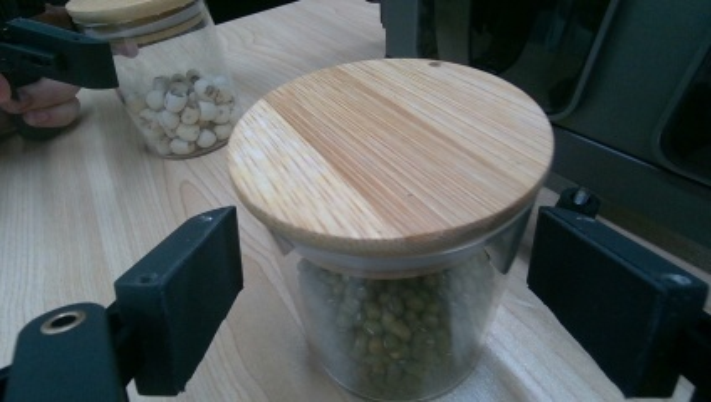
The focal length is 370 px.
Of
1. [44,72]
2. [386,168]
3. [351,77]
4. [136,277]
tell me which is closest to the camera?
[136,277]

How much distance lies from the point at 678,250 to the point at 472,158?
5.87 inches

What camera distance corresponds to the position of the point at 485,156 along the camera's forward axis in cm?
9.0

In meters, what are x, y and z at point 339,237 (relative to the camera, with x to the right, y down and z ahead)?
(-0.003, 0.007, 0.076)

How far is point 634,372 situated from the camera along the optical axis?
70mm

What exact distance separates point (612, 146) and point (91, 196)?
11.59 inches

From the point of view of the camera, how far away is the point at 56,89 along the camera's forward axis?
0.278 m

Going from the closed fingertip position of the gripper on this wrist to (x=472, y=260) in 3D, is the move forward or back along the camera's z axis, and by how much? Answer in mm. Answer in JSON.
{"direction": "back", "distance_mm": 27}

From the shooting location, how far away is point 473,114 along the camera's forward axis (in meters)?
0.104

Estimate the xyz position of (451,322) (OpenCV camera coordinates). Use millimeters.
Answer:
(27, 34, 101)

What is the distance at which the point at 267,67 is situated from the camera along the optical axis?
1.120 feet

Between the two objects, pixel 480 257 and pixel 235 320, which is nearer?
pixel 480 257

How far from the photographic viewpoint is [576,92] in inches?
6.72

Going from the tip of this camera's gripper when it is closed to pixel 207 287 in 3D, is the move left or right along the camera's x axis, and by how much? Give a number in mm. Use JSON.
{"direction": "left", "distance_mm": 41}

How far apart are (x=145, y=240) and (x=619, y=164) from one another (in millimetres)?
240

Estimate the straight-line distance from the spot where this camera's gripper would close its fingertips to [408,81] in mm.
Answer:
49

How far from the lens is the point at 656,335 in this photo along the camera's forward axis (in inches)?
2.55

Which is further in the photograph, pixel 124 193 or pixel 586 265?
pixel 124 193

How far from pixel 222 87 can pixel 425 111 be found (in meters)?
0.191

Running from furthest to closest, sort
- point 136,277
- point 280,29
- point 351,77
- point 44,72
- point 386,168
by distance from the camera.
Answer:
point 280,29, point 44,72, point 351,77, point 386,168, point 136,277

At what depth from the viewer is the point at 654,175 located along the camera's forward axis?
16.0 cm

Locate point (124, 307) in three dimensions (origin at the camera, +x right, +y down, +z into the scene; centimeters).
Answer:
(-4.0, 1.9, 6.3)

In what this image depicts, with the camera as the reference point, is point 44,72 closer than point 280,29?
Yes

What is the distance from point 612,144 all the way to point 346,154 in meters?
0.145

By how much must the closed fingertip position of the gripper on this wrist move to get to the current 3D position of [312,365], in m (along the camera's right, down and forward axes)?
(-0.025, 0.057, 0.028)

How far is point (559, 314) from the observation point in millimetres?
91

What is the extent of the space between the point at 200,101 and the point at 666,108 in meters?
0.250
